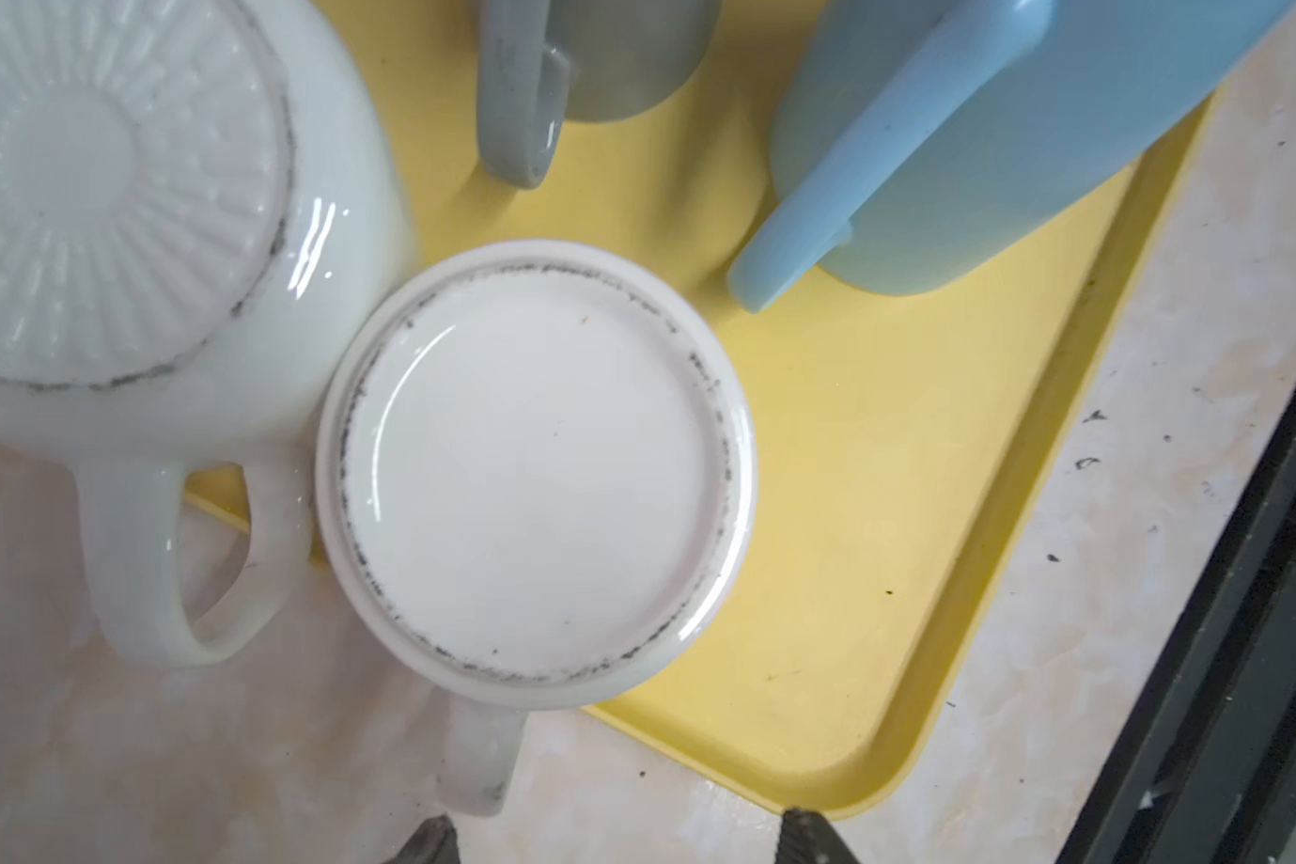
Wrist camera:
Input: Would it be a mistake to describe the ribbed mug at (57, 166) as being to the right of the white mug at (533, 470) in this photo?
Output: yes
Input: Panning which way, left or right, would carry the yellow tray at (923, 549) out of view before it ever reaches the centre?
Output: left
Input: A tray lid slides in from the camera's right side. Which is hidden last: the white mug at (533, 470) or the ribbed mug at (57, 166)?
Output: the ribbed mug
